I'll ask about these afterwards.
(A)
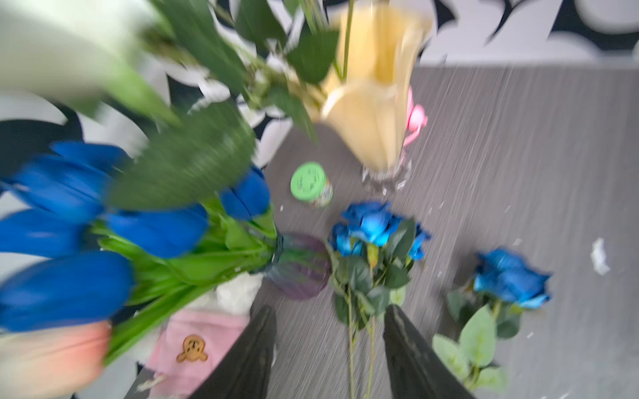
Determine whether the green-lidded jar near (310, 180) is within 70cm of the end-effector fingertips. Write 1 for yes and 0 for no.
1
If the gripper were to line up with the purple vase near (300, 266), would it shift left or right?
left
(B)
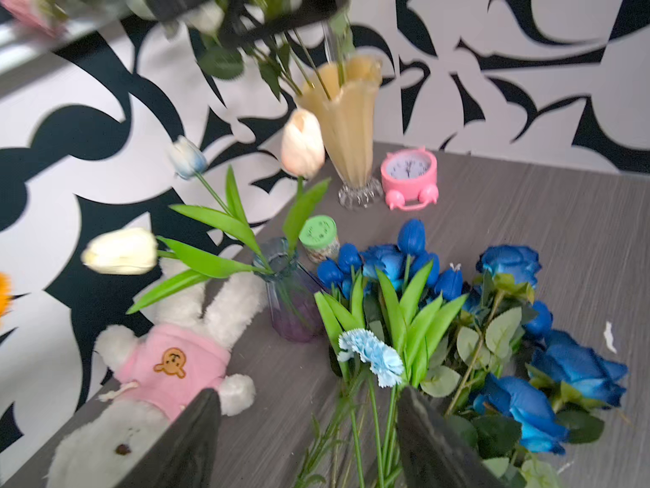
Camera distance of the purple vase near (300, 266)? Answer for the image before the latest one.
roughly 30.4cm
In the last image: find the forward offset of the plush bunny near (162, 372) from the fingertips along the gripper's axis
roughly 18.8cm
